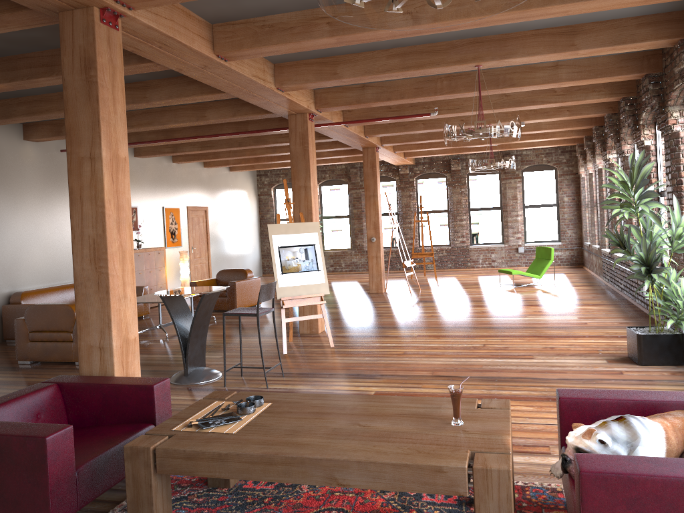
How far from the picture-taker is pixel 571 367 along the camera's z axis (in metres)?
5.80

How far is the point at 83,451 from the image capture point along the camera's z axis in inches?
127

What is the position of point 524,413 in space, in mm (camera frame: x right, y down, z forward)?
(1398, 1418, 4544)

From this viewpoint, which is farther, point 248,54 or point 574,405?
point 248,54

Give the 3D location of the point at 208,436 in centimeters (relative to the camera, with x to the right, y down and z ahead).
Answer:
(-64, 99, 283)

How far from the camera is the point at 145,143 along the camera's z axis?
986 cm

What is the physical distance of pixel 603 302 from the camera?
9.76 m

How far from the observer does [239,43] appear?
528cm

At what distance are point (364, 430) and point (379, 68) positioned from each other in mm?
4535

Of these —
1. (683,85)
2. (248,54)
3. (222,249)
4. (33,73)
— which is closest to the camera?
(248,54)

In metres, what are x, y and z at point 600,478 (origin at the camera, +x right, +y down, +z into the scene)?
(0.93, 0.90, 2.13)

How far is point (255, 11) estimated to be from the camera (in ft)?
16.7

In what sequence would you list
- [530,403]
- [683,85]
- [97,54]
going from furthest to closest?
[683,85], [530,403], [97,54]

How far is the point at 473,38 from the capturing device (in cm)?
616

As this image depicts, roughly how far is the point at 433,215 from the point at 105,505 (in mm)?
14474

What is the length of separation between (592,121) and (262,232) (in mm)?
10378

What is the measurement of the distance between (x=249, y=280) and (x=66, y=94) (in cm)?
730

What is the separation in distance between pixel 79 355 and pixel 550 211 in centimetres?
1440

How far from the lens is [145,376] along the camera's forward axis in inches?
250

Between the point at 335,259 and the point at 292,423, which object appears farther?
the point at 335,259

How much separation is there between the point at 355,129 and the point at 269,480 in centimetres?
828

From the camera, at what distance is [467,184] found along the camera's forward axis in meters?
16.8
